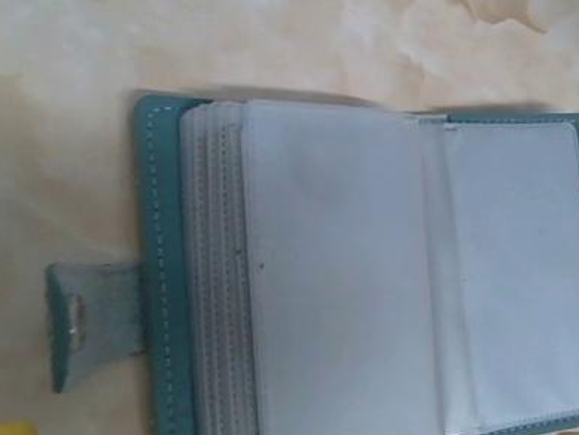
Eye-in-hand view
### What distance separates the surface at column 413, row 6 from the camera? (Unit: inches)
7.8 inches.

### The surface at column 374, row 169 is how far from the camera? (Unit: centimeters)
16.5 centimeters.

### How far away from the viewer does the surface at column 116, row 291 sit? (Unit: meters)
0.137 meters.

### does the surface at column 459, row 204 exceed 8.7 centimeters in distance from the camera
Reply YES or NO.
YES.

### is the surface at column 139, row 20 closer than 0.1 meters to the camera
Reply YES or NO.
NO.

